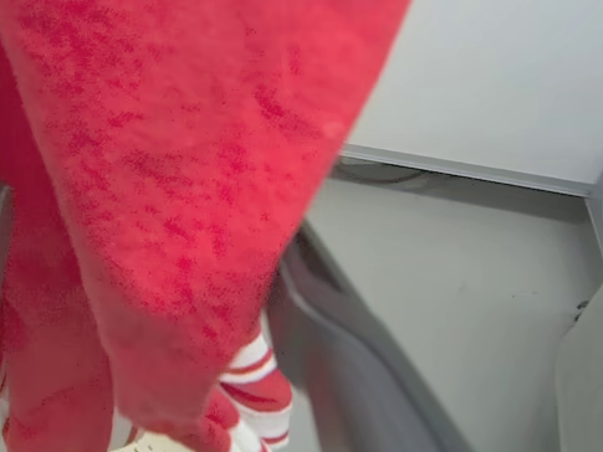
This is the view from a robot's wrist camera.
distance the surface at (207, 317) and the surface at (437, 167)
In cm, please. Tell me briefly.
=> The surface at (207, 317) and the surface at (437, 167) sit about 73.2 centimeters from each other.
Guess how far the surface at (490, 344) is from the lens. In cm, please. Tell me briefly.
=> The distance between the lens and the surface at (490, 344) is 71.2 centimeters.
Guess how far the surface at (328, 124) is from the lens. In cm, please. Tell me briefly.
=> Looking through the camera, the surface at (328, 124) is about 8.7 centimeters away.
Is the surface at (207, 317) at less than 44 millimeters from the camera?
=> No.
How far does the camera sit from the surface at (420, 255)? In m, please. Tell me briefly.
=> Relative to the camera, the surface at (420, 255) sits at a depth of 0.786 meters.
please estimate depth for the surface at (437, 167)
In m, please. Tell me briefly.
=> The estimated depth of the surface at (437, 167) from the camera is 0.797 meters.
